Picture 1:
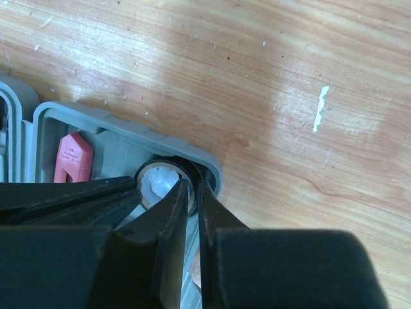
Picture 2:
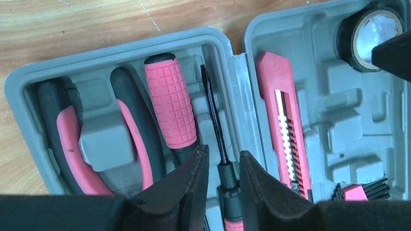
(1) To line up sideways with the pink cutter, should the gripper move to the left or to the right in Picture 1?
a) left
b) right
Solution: a) left
